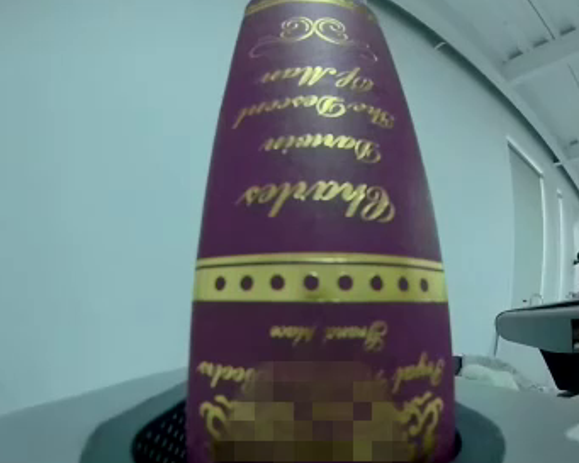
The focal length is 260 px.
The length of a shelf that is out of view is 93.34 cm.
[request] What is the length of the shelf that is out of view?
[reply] The shelf is 93.34 cm long.
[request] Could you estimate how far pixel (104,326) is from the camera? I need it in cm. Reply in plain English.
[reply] The depth of pixel (104,326) is 63.2 cm.
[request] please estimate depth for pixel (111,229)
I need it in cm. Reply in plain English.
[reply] Pixel (111,229) is at a depth of 66.7 cm.
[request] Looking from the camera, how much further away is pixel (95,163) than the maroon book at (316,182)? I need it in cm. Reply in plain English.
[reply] The range offset of pixel (95,163) beyond the maroon book at (316,182) is 59.5 cm.
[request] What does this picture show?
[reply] It shows a close view of a maroon, book-like object with gold decoration and upside-down writing in a pale-walled room.
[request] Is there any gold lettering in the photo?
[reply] Yes, there is gold lettering in the photo.
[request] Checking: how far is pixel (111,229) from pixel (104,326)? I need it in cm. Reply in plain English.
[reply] The segment joining pixel (111,229) and pixel (104,326) has a length of 28.6 cm.
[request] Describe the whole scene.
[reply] A dark purple-maroon object decorated like a book spine, with gold bands and upside-down gold lettering, stands close to the camera. Its lower end is near a dark grey, rounded surface, and part of it is pixelated. Behind it are pale walls, a white ceiling with beams at the upper right, and some grey and black equipment on the right.
